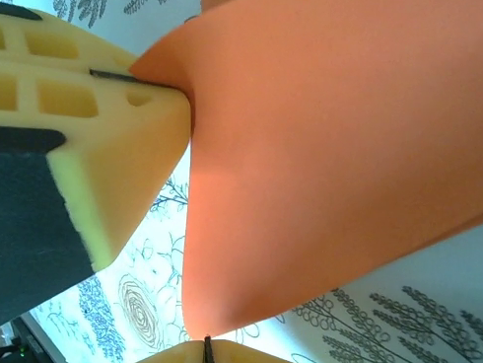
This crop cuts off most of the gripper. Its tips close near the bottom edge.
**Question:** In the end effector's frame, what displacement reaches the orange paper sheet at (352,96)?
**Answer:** 0.9 inches right / 2.5 inches up / 0.3 inches back

